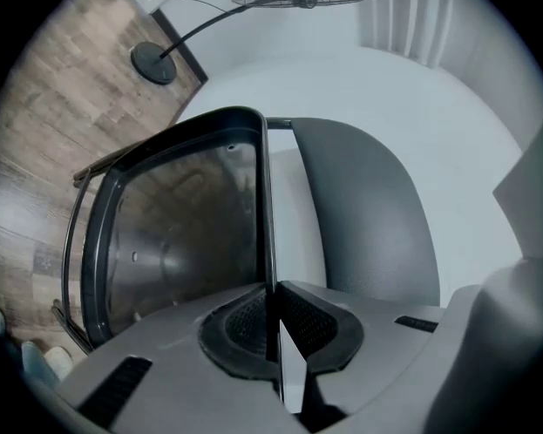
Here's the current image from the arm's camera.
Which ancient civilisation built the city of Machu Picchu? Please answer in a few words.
The Inca civilisation

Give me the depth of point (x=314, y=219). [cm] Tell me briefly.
20.0 cm or so.

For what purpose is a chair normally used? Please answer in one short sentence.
A chair is normally used for sitting.

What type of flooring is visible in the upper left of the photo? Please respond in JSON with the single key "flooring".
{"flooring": "wood-look planks"}

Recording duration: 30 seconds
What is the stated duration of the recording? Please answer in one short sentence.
The stated duration of the recording is 30 seconds.

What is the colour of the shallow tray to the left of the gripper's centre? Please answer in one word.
Black

